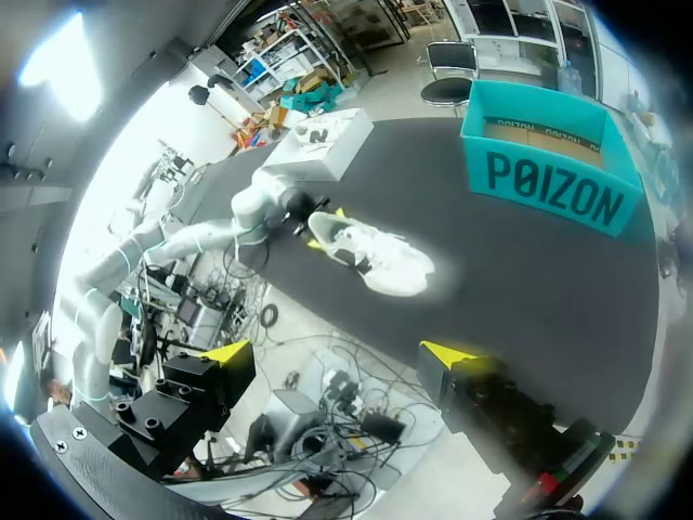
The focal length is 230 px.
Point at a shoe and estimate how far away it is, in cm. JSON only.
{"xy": [393, 268], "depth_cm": 38.6}
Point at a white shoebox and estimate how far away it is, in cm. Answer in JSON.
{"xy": [314, 163], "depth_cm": 65.6}
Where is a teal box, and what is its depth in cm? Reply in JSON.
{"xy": [523, 173], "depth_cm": 29.6}
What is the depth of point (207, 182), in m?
1.764
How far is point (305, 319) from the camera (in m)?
1.516
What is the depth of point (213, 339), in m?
1.888
